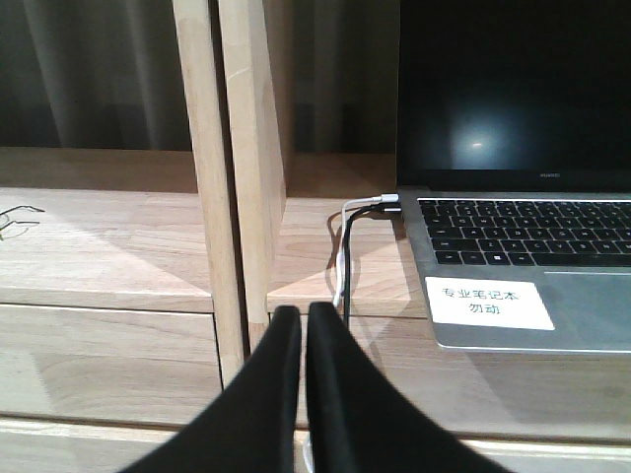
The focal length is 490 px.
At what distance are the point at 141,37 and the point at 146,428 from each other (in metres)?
0.495

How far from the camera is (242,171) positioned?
0.327m

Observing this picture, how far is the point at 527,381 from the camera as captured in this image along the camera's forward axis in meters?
0.396

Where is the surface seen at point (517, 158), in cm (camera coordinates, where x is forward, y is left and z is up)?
(50.0, -21.7, 6.0)

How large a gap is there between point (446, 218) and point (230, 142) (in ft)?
0.748

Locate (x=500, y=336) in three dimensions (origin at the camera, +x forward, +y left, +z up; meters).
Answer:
(0.321, -0.128, -0.079)

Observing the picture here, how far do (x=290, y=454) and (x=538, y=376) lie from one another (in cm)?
39.4

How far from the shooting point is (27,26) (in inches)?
26.84

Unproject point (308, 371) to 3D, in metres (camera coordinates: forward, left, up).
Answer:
(0.105, -0.001, -0.034)

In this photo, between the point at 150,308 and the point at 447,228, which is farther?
the point at 447,228

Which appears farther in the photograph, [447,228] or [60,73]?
[60,73]

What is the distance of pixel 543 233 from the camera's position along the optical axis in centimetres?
42.6

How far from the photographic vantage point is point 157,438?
18.35 inches

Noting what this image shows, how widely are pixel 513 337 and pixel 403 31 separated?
0.980ft

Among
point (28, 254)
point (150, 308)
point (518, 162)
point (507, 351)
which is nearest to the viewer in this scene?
point (507, 351)

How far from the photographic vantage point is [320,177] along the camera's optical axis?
0.567 metres

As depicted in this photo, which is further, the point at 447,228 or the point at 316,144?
the point at 316,144

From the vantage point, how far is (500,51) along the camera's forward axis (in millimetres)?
487

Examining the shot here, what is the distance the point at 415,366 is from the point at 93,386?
0.284m

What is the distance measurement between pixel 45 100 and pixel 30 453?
1.599 ft

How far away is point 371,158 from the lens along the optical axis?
616mm

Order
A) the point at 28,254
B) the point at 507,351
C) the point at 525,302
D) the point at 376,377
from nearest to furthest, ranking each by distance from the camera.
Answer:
the point at 376,377, the point at 507,351, the point at 525,302, the point at 28,254

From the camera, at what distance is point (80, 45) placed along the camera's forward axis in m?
0.684
